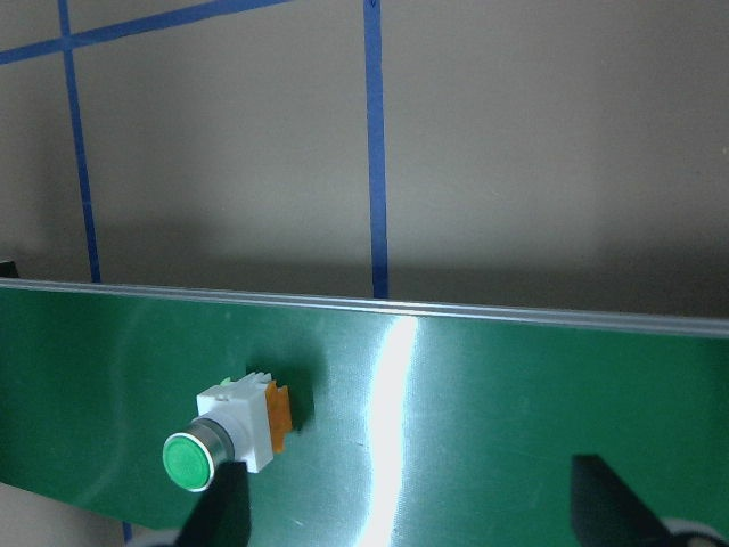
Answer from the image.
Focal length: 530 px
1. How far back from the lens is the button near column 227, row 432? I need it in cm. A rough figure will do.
25
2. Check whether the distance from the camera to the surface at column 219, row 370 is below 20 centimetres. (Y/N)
N
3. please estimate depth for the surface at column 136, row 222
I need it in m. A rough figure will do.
0.39
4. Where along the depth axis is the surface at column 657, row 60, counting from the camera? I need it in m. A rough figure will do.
0.24
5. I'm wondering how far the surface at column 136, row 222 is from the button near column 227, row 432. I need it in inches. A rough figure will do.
8
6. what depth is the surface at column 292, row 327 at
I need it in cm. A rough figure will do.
27
